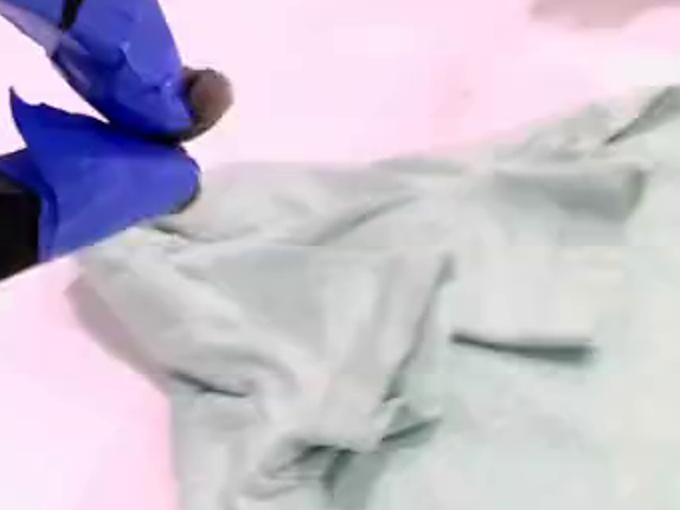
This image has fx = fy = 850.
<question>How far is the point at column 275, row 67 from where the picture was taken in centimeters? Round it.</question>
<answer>27 cm</answer>
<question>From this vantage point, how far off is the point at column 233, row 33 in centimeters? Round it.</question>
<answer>29 cm</answer>
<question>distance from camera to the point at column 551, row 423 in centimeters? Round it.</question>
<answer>18 cm</answer>
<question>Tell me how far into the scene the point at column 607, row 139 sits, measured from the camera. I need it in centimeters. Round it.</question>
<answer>21 cm</answer>
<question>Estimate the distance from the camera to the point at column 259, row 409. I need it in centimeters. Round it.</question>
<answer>19 cm</answer>
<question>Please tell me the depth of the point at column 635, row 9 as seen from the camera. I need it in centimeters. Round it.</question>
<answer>24 cm</answer>
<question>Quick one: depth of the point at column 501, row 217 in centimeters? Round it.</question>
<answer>21 cm</answer>
